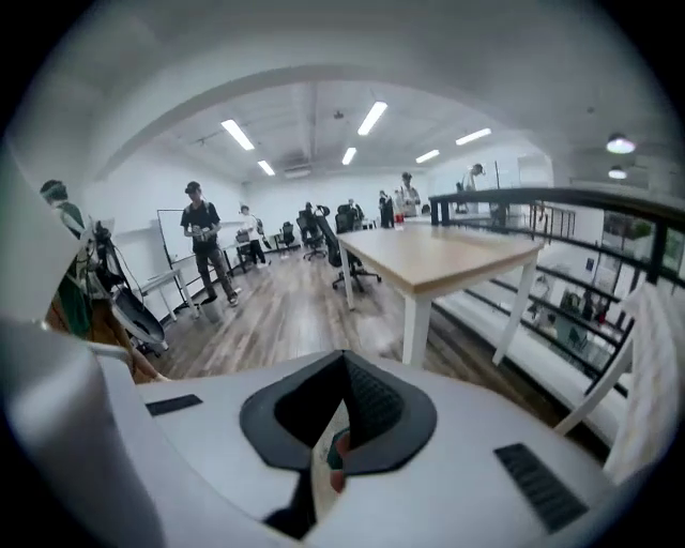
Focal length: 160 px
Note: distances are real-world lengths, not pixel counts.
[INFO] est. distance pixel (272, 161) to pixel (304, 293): 16.9 feet
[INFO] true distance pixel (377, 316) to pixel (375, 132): 17.0 feet
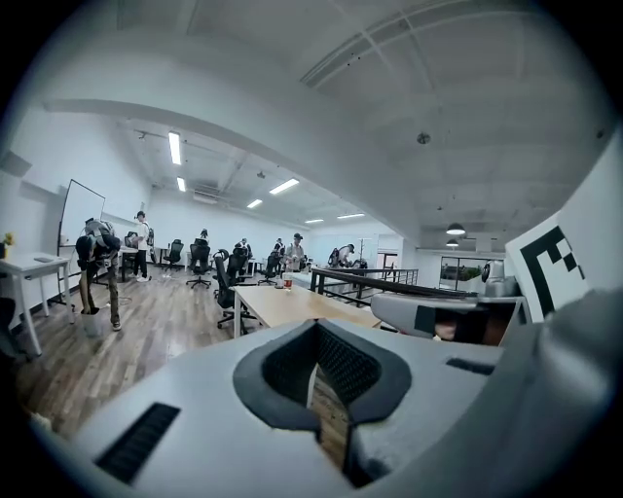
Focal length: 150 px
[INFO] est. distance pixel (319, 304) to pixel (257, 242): 18.4 feet
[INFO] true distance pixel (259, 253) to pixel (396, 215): 17.6 feet
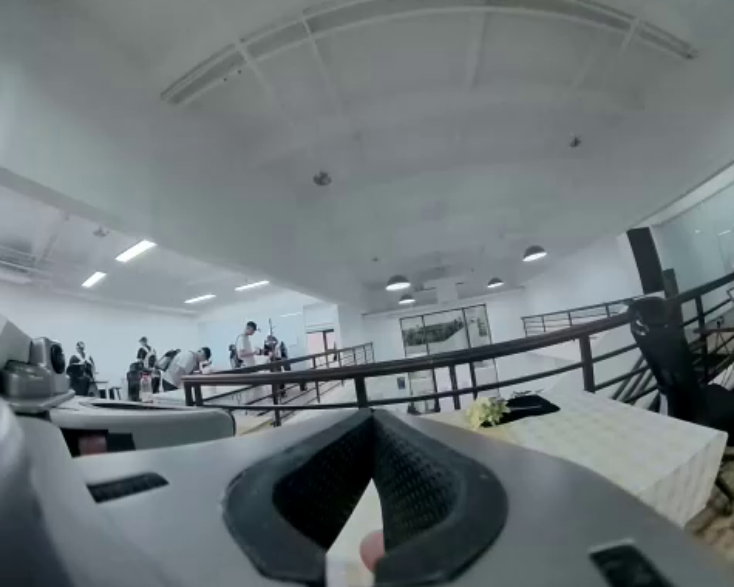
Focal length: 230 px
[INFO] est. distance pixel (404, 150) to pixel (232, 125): 7.3 feet
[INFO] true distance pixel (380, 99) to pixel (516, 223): 14.7 feet
